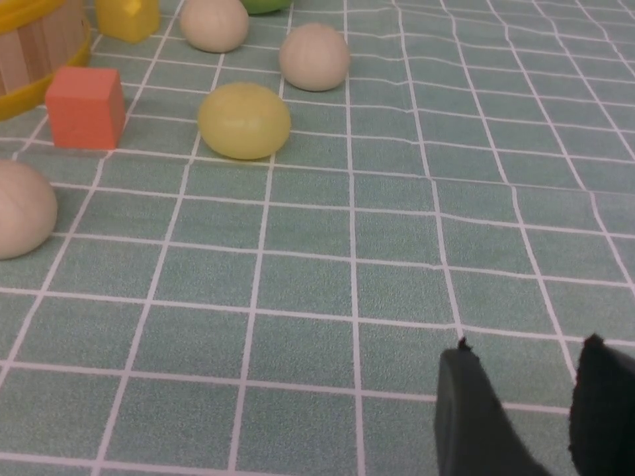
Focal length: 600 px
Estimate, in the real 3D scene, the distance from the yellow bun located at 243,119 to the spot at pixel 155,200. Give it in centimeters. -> 7.0 cm
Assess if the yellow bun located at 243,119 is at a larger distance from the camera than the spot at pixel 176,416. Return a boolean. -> True
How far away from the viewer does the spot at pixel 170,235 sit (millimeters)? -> 319 mm
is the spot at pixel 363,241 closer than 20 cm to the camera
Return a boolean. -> False
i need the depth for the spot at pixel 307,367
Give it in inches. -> 10.5 in
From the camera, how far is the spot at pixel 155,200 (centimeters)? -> 33.7 cm
